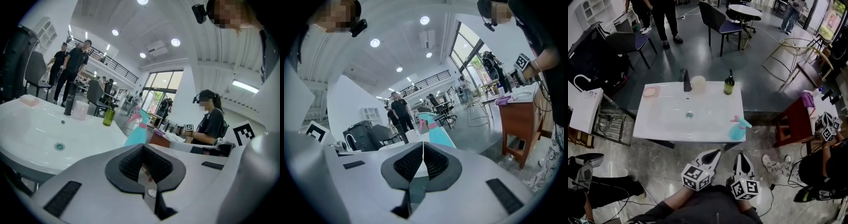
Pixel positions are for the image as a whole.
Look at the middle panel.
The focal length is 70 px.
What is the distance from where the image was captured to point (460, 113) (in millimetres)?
2434

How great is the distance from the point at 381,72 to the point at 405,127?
517.5 cm

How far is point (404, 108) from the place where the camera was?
1735 mm

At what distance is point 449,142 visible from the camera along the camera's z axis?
203mm

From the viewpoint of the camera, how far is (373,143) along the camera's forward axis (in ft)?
4.080

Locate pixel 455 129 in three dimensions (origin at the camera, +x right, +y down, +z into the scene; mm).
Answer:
(701, 427, 1372)

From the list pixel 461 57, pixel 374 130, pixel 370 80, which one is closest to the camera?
pixel 374 130

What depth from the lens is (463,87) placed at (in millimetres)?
2456

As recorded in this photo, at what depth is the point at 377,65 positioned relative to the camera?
3593 mm

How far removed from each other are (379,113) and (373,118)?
62.0 centimetres

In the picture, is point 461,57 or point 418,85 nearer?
point 461,57

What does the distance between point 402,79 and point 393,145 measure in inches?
248.90

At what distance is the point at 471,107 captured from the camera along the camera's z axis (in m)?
2.481

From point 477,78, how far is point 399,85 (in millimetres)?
6124

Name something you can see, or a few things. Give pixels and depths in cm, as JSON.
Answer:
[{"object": "bottle", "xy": [437, 131], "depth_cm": 20.9}]

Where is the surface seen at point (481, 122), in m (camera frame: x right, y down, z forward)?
(1.153, 0.243, 1.081)

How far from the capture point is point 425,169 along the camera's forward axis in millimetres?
186

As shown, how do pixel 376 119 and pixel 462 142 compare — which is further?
pixel 376 119
